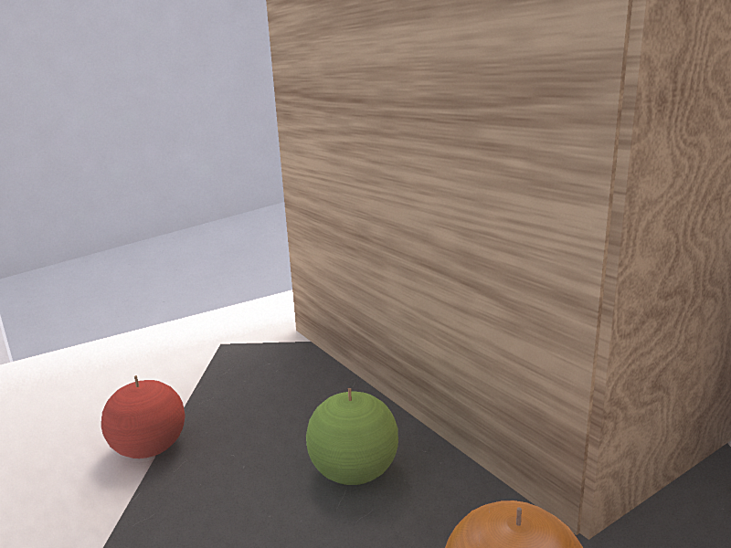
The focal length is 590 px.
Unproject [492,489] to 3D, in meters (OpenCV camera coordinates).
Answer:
(0.098, 0.167, 0.455)

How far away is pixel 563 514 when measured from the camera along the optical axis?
1.358 ft

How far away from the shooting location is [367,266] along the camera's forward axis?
56.4cm

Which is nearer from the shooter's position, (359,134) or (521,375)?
(521,375)

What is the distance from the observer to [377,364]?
23.22 inches

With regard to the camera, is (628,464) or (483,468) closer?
(628,464)

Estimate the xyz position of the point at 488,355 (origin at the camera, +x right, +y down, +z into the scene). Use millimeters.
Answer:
(93, 62, 444)

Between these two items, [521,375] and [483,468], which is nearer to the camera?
[521,375]

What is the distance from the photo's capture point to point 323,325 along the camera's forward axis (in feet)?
2.222

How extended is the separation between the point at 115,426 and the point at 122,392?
0.030m

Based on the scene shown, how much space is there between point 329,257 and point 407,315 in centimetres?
13.9

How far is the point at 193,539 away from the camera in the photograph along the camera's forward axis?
42.0cm

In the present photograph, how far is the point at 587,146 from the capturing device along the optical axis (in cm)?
33.3

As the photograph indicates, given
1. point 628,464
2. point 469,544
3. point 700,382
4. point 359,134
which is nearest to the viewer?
point 469,544

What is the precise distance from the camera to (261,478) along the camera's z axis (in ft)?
1.573

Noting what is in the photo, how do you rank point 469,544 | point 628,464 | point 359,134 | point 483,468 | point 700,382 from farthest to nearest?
point 359,134 → point 483,468 → point 700,382 → point 628,464 → point 469,544

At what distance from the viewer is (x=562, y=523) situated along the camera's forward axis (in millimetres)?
328

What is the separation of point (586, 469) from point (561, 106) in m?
0.236

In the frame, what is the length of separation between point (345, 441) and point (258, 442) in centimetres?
12.6

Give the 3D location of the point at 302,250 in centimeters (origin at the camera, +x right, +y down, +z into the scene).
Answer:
(-7.2, -2.7, 67.8)

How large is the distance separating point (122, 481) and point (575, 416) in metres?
0.362

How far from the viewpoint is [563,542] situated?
31.1 centimetres

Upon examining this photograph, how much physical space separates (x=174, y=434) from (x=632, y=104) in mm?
426
